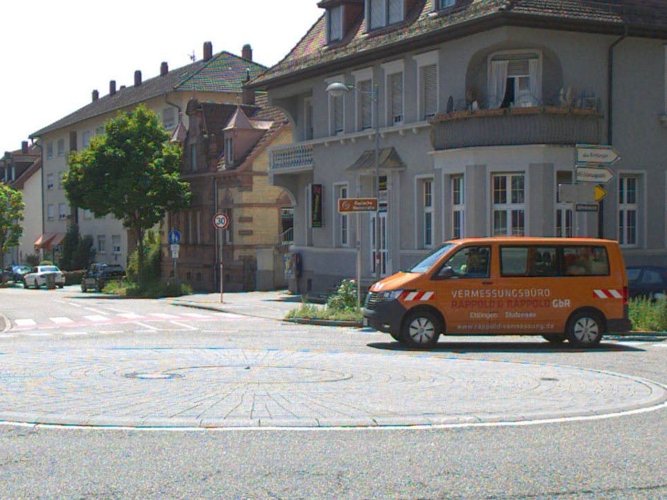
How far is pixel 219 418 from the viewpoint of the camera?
9.38m

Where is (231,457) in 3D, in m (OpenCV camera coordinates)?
(-0.73, 1.41, 7.89)

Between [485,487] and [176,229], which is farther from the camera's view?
[176,229]

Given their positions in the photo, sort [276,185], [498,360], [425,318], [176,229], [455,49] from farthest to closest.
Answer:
[176,229] → [276,185] → [455,49] → [425,318] → [498,360]

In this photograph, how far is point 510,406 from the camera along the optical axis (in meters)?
10.5

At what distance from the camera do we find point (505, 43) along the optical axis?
33.0 m

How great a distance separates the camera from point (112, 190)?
54267 millimetres

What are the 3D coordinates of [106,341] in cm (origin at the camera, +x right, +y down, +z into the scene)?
(-427, 165, 2077)

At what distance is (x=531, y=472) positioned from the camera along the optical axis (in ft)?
25.3

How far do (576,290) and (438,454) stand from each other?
12.8m

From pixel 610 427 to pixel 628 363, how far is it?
7558 millimetres

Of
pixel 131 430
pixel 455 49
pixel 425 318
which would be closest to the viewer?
pixel 131 430

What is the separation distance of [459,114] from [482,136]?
0.97 m

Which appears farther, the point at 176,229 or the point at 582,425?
the point at 176,229

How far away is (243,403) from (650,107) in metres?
27.7

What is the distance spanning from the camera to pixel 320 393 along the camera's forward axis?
38.2 ft

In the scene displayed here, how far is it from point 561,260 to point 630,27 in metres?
14.6

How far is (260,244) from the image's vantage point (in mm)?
53156

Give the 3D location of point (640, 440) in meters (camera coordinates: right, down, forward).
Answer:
(2.47, 1.46, 9.12)

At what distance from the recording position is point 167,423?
9.16 metres

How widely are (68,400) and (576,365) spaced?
8.40 meters

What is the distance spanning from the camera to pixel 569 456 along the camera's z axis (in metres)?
8.09
